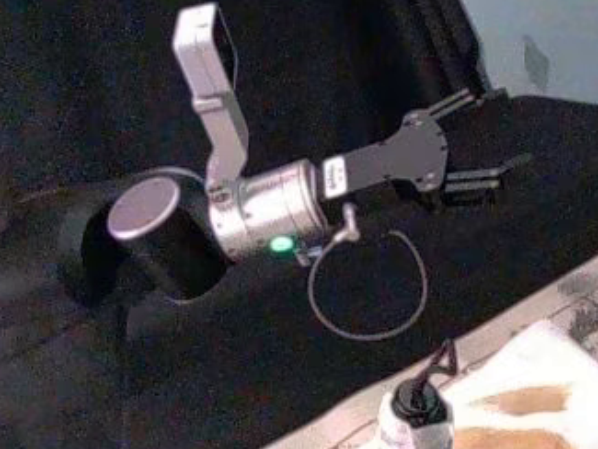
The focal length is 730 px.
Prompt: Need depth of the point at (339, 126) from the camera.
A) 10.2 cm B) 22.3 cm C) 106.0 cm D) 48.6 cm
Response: C) 106.0 cm

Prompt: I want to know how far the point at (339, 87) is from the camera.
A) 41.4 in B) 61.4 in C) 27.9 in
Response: A) 41.4 in

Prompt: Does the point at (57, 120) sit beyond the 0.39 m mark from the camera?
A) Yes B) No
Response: A) Yes

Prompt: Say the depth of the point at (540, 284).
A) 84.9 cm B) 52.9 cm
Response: B) 52.9 cm

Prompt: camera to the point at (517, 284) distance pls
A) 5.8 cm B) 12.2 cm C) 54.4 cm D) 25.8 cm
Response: C) 54.4 cm

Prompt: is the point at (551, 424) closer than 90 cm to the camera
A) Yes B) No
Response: A) Yes

